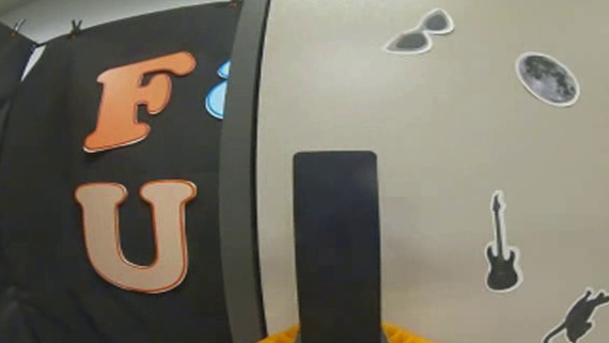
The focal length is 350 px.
range delta the spot at <87, 141> minus the handle at <336, 275> = 416 millimetres
the spot at <375, 240> depth value = 113 millimetres
the spot at <247, 331> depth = 140 millimetres
depth to the spot at <340, 182> = 118 millimetres
distance from camera to the spot at <407, 151> = 164 millimetres
the spot at <47, 219> distance to camera = 469 millimetres
the spot at <59, 238> depth (from camera) = 472 millimetres
